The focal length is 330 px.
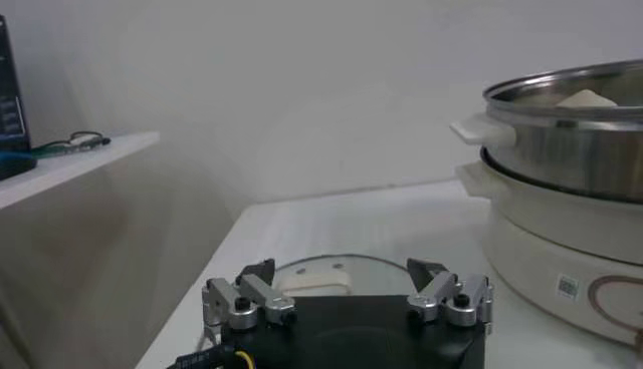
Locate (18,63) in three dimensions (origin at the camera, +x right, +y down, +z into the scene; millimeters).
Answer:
(-648, -263, 694)

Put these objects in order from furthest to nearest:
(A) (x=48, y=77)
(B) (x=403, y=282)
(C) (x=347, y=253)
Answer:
(A) (x=48, y=77) > (C) (x=347, y=253) > (B) (x=403, y=282)

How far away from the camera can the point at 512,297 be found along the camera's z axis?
1.231ft

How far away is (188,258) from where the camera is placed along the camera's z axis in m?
0.839

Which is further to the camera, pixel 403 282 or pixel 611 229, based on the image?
pixel 403 282

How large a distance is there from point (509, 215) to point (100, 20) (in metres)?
0.799

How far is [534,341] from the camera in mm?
317

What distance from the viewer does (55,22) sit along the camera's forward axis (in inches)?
25.97

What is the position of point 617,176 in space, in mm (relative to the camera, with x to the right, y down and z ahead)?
(224, -8, 250)

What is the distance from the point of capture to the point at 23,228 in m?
0.839

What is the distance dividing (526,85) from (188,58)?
60.5cm

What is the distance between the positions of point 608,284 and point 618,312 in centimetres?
2.7

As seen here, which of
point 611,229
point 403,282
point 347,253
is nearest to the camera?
point 611,229

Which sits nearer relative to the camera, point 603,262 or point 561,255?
point 603,262

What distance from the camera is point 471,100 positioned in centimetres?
65.3

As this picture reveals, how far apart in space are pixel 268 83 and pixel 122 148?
0.977 feet

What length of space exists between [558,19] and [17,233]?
1.312 meters

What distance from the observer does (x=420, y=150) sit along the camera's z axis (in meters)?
0.698

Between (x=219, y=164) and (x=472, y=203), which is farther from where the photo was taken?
(x=219, y=164)

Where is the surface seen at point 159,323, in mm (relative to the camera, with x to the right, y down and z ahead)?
(-468, 384, 926)

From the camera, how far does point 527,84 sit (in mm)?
433

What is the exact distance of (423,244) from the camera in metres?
0.506

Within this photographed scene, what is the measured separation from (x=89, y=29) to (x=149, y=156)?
0.902ft
